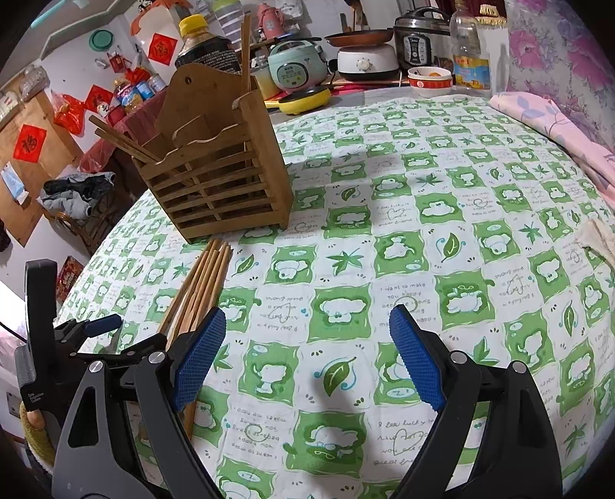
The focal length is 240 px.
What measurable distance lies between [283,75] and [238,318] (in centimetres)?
85.4

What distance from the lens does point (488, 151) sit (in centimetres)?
24.1

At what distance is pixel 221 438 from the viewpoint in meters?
0.116

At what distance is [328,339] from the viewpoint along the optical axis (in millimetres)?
154

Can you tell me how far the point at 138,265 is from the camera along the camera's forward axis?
0.926 feet

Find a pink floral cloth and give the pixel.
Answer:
[554, 126]

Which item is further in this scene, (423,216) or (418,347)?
(423,216)

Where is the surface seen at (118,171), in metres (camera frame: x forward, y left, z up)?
(1.572, 1.730, 0.684)

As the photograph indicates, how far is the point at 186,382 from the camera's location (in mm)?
67

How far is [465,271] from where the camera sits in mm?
152

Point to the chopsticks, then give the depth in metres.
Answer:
(200, 284), 0.221 metres

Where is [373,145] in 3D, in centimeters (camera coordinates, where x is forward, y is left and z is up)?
(32.0, -9.7, 14.9)

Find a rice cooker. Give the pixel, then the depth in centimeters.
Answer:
(297,65), 65.8 centimeters

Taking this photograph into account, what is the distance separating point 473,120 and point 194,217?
484 millimetres

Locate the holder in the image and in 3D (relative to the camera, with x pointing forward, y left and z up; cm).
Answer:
[214, 164], at (19.8, 8.6, 7.5)

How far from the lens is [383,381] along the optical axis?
0.123 metres

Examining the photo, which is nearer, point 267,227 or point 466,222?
point 466,222

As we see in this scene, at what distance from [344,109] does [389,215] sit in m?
0.393

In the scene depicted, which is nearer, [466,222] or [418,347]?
[418,347]

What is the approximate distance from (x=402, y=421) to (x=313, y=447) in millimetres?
56

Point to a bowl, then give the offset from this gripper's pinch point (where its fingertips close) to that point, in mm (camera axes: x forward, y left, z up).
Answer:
(430,79), offset (272, -288, 431)

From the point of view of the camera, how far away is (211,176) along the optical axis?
21.1cm

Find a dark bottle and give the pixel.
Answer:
[205, 46]
